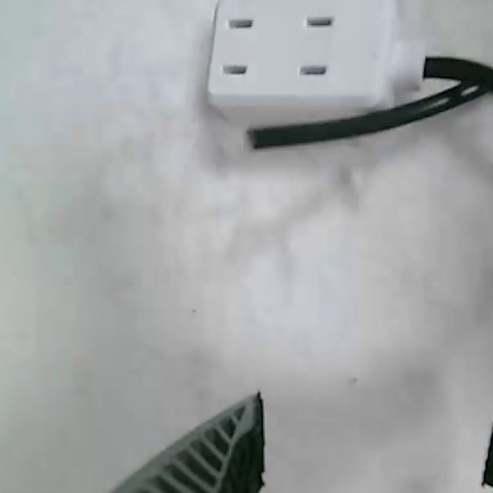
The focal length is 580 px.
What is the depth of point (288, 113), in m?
0.152
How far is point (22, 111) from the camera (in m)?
0.187
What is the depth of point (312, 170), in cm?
15.8
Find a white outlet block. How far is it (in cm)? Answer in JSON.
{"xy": [293, 60], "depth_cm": 14.2}
